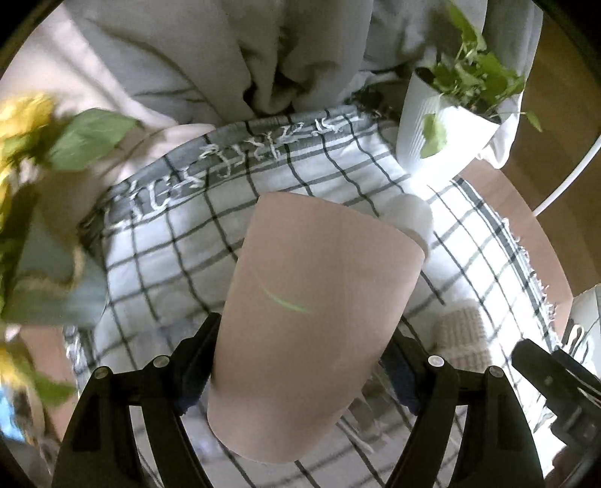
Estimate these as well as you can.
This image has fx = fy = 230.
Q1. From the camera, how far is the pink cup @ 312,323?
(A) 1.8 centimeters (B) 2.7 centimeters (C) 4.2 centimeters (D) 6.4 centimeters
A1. D

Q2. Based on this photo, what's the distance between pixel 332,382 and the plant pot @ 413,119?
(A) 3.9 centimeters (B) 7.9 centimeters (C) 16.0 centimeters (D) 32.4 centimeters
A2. D

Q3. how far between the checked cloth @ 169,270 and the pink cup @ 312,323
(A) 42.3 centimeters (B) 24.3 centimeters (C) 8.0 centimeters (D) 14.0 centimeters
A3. B

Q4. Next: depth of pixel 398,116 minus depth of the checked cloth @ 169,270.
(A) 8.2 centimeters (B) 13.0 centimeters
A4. A

